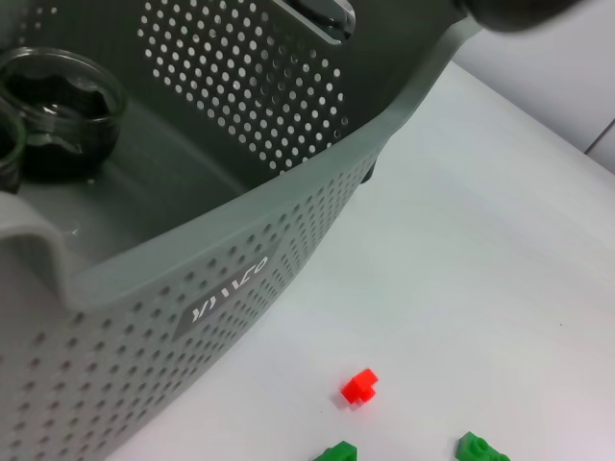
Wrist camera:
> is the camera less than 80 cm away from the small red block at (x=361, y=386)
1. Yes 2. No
1
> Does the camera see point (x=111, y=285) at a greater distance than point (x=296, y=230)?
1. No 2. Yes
1
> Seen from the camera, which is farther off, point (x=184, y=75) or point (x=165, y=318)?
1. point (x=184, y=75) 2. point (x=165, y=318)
1
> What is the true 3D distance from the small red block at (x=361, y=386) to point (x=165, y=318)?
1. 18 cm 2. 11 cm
1
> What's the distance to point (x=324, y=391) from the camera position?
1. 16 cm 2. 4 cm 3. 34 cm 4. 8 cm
3
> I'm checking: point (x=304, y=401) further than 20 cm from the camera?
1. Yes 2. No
1
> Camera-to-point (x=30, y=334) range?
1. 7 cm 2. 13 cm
2
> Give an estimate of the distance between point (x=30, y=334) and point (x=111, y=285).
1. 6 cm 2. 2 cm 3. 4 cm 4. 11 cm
2
